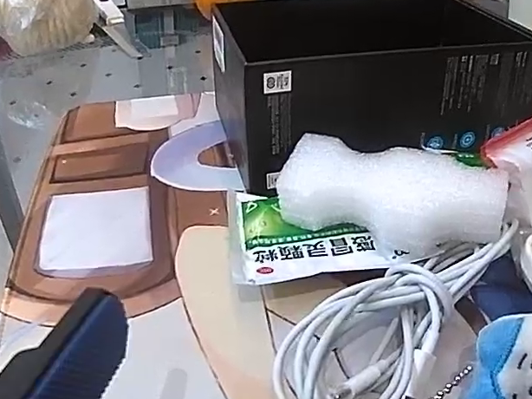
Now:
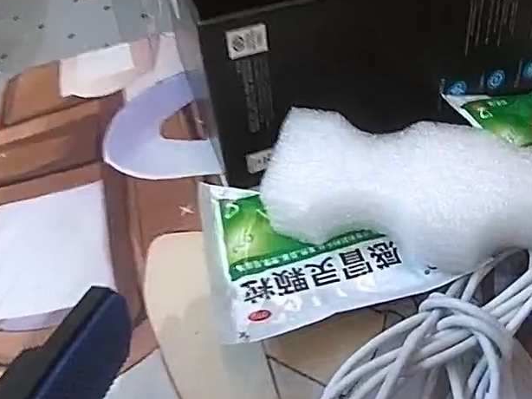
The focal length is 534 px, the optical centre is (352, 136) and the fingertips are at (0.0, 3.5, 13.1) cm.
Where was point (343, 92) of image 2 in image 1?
[344, 132]
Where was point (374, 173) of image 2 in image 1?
[359, 177]
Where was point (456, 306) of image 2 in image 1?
[411, 269]
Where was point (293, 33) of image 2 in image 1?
[311, 81]
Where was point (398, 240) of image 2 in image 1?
[374, 232]
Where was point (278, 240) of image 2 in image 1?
[285, 227]
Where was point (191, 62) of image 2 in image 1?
[227, 110]
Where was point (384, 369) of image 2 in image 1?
[348, 302]
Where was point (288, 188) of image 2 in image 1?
[295, 181]
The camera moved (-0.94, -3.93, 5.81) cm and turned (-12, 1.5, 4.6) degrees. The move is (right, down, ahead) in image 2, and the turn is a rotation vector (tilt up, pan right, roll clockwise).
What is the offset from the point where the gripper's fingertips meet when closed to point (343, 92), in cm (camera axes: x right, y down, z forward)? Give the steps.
Same point in image 1: (344, 132)
Lens distortion: small
Corrected for the turn = (344, 132) rotated by (12, -1.5, -4.6) degrees = (325, 20)
Parallax in y = 20 - 92 = -72 px
Pixels from centre = 20 - 136 = -116 px
Depth = (focal length · move down - pixels from centre · move ahead) / parallax = (534 · (-3.93) - (-116) · 5.81) / (-72) = (-2098.62 - (-673.96)) / (-72) = -1424.66 / (-72) = 19.8 cm
Right of the camera = (x - centre x) · depth / focal length = (343 - 352) · 19.8 / 534 = -0.3 cm
Down from the camera = (y - centre y) · depth / focal length = (92 - 136) · 19.8 / 534 = -1.6 cm
Offset = (right, down, depth) - fingertips = (-0.3, -1.6, 19.8) - (0.0, 3.5, 13.1) = (-0.3, -5.1, 6.7) cm
Between the fingers? no
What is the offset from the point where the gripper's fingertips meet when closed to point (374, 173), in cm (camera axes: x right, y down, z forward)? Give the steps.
Same point in image 1: (359, 177)
Lens distortion: small
Corrected for the turn = (359, 177) rotated by (12, -1.5, -4.6) degrees = (344, 65)
Parallax in y = 65 - 173 = -108 px
Pixels from centre = 65 - 136 = -71 px
Depth = (focal length · move down - pixels from centre · move ahead) / parallax = (534 · (-3.93) - (-71) · 5.81) / (-108) = (-2098.62 - (-412.51)) / (-108) = -1686.11 / (-108) = 15.6 cm
Right of the camera = (x - centre x) · depth / focal length = (374 - 352) · 15.6 / 534 = 0.6 cm
Down from the camera = (y - centre y) · depth / focal length = (173 - 136) · 15.6 / 534 = 1.1 cm
Offset = (right, down, depth) - fingertips = (0.6, 1.1, 15.6) - (0.0, 3.5, 13.1) = (0.6, -2.4, 2.5) cm
Between the fingers? no
